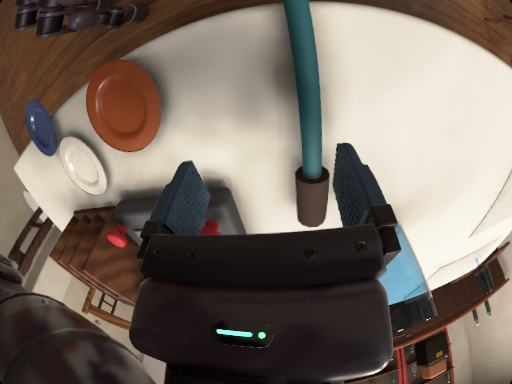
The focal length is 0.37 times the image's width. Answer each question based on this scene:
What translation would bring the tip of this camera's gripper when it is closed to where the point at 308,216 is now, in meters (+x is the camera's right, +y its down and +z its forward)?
(0.048, 0.039, 0.061)

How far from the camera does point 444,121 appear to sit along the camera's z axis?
13.2 centimetres

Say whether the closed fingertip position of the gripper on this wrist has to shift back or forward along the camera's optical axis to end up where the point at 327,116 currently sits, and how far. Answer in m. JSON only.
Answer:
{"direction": "forward", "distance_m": 0.023}

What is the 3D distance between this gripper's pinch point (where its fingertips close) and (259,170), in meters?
0.067

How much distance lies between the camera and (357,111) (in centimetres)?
14.6

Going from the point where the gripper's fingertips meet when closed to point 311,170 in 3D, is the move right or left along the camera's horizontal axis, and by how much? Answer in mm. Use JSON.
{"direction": "right", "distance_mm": 43}

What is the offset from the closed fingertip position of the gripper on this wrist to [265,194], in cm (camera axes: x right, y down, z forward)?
(0.4, 1.7, 8.9)

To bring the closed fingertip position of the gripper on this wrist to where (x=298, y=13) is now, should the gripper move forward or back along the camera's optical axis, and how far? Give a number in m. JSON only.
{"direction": "back", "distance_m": 0.046}

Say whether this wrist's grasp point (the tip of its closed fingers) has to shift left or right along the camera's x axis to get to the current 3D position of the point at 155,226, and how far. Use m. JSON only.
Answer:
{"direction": "left", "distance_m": 0.058}

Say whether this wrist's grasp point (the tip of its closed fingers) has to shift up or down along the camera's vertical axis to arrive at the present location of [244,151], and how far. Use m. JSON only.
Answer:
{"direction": "up", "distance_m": 0.026}

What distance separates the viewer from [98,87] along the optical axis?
0.402 ft

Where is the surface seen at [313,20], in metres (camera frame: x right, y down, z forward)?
(0.043, -0.129, 0.099)

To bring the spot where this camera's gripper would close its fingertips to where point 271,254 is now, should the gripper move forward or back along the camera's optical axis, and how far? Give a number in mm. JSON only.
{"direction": "back", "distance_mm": 68}

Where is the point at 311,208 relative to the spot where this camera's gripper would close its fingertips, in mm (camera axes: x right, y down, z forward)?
(48, 30, 52)

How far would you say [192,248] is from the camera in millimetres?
70

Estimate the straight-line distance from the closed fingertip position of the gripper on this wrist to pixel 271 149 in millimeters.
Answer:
57

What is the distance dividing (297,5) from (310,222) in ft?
0.639

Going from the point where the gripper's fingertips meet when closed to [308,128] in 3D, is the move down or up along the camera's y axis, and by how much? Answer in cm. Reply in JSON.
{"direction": "up", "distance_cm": 3.6}

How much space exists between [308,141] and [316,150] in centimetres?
1.1
